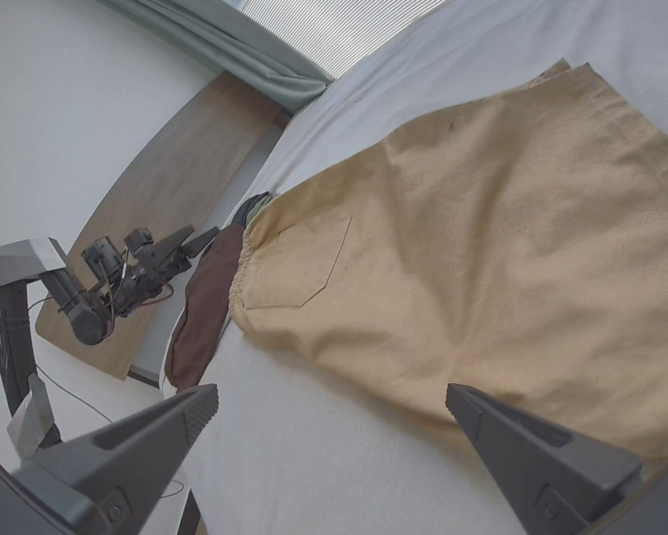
What depth does the camera see the point at x=305, y=267 at? Use centimeters.
26.0
Could you work out the distance between the point at x=145, y=154 and the point at x=305, y=267? Use centimeters.
104.8
Depth reading at the point at x=303, y=247? Use centimeters.
29.2
Measure the point at x=289, y=317 to the point at x=520, y=230, straight line. Use centimeters.
19.0
Hey, which is nearer the camera, the point at x=289, y=317 or the point at x=520, y=230?
point at x=520, y=230
The point at x=257, y=210 is how far from the camera? Use centimeters.
52.7
